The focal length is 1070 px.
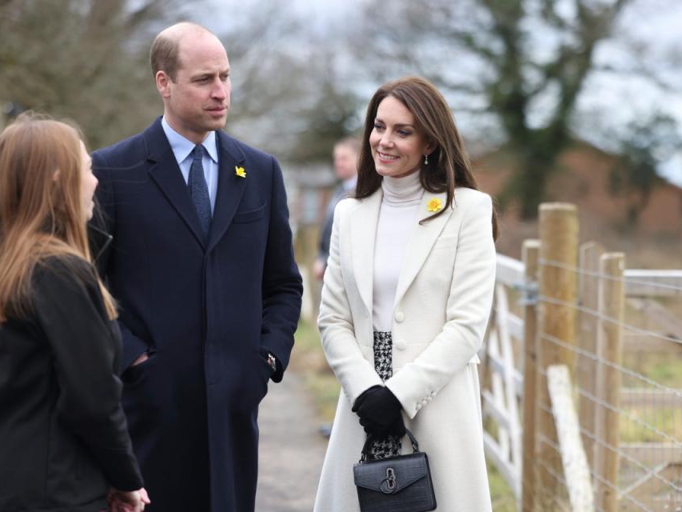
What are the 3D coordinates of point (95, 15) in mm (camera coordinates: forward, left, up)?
(22646, 5163, 5054)

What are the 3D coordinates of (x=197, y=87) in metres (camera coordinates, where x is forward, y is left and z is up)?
(3.81, 0.51, 0.60)

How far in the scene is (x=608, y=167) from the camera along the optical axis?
3772 cm

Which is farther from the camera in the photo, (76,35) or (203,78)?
(76,35)

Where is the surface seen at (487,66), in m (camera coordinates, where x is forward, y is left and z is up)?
(32.25, -4.39, 5.70)

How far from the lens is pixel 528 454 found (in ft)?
20.1

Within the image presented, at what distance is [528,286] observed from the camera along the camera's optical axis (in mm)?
5997

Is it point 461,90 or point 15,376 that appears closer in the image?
point 15,376

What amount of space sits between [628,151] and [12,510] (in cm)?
3442

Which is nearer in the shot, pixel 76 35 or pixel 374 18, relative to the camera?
pixel 76 35

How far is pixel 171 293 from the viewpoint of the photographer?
3670 millimetres

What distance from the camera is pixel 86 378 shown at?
2.74 m

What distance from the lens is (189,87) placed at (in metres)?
3.82

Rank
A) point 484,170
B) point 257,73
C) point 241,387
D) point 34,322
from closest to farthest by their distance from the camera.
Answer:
point 34,322 → point 241,387 → point 484,170 → point 257,73

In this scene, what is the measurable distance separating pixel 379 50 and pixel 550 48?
5140mm

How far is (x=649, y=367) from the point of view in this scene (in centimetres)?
1208

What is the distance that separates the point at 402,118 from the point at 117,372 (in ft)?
4.84

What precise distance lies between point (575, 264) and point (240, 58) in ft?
75.6

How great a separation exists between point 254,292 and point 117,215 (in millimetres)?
553

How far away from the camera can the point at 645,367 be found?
11.9 meters

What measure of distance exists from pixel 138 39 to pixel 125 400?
22.9m

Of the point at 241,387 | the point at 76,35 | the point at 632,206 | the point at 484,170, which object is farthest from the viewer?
the point at 632,206

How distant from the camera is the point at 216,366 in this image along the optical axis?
3.66 meters
